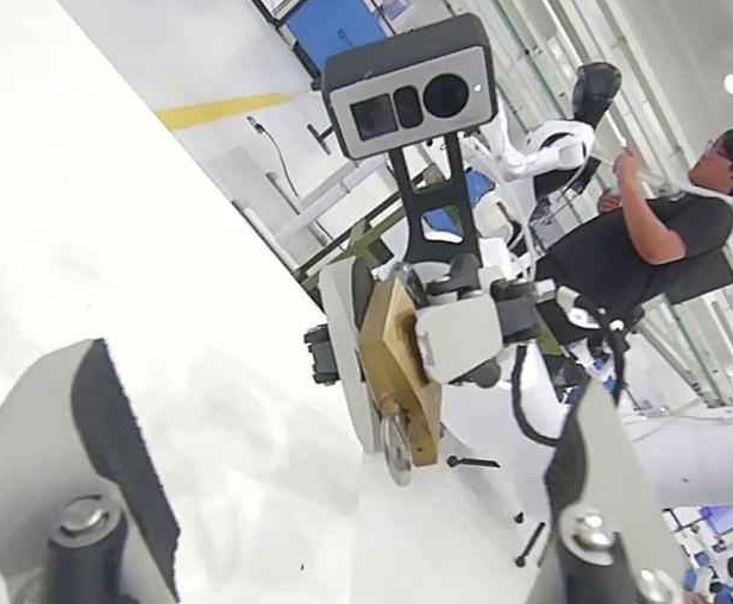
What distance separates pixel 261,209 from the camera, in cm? I'd estimate 281.8 centimeters.
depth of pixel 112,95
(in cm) I'd estimate 58.7 centimeters.
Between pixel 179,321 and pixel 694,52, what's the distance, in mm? It comes to 5724 millimeters.
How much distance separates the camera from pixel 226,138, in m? 2.985 meters, roughly.
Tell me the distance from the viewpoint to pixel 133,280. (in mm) I'd estimate 429 millimeters.
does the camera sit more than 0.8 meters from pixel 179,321 No
